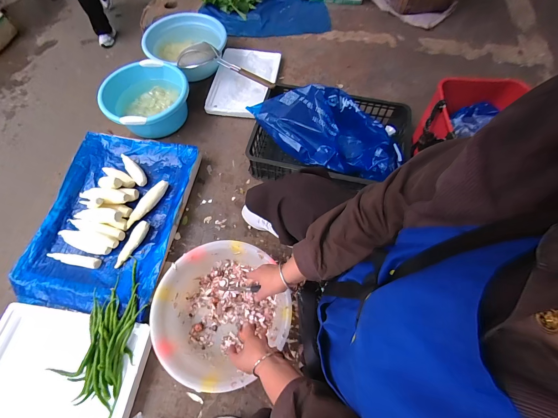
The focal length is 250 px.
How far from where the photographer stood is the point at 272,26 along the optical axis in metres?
1.539

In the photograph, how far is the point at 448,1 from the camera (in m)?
1.582

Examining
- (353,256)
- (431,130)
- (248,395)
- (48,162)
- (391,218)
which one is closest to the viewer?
(391,218)

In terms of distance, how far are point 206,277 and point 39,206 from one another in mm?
1368

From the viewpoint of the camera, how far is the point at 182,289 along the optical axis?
81.7 cm

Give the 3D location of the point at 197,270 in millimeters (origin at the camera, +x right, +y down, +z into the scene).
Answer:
(-269, 202, 840)

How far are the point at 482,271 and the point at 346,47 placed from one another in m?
1.591

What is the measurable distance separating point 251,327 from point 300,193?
297 mm

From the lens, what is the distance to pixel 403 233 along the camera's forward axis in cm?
29.7

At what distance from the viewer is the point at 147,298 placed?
768 millimetres

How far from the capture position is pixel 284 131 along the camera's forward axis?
92.3 cm

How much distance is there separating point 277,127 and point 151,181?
529 millimetres

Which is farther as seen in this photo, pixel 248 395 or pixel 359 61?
pixel 359 61

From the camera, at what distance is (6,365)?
0.701 meters

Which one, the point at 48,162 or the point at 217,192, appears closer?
the point at 217,192

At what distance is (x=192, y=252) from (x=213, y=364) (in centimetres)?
32.4

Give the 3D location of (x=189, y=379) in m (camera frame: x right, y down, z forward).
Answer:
(-0.225, 0.428, 0.637)

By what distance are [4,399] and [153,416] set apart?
390 millimetres

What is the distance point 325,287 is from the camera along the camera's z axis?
491mm

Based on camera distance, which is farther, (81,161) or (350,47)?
(350,47)

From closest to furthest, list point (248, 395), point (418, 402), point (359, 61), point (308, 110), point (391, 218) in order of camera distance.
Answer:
point (418, 402) < point (391, 218) < point (248, 395) < point (308, 110) < point (359, 61)

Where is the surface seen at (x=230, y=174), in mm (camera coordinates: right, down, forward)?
(-199, -142, 1038)

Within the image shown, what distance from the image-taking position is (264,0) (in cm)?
157.8
